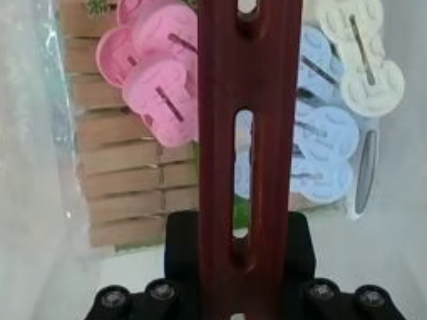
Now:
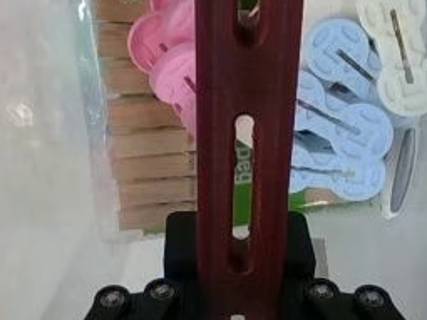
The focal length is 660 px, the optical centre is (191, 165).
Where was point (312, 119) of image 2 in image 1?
hidden
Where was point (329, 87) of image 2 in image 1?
hidden
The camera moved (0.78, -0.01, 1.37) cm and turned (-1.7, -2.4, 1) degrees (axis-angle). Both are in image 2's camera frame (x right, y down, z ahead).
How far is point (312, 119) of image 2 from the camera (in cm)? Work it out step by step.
Match in image 1: hidden, so can't triangulate
Depth by eye ≈ 28.2 cm
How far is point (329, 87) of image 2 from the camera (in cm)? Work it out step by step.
Match in image 1: hidden, so can't triangulate
Depth by eye ≈ 28.4 cm
